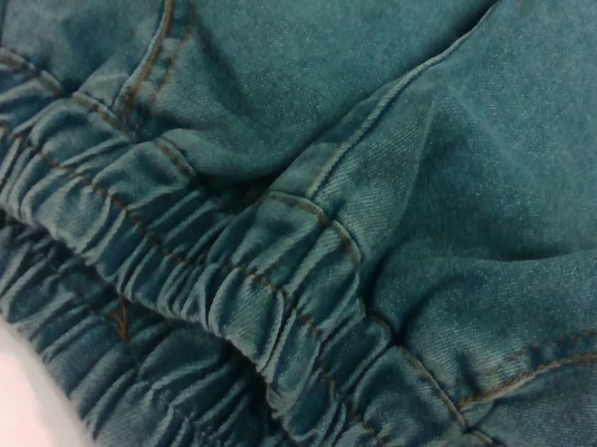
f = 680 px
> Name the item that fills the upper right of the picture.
A denim garment
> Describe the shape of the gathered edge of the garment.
It is a long, wavy band with many puckered folds.
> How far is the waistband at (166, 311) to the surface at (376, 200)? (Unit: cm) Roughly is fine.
Approximately 7 cm
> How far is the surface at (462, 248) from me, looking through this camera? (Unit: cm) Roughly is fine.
Approximately 21 cm
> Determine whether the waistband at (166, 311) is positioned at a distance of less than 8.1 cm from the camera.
No
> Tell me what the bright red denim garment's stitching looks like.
The denim is blue, not red; its stitching is brownish.
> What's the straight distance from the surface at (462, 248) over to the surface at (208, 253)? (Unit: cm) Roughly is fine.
Approximately 8 cm
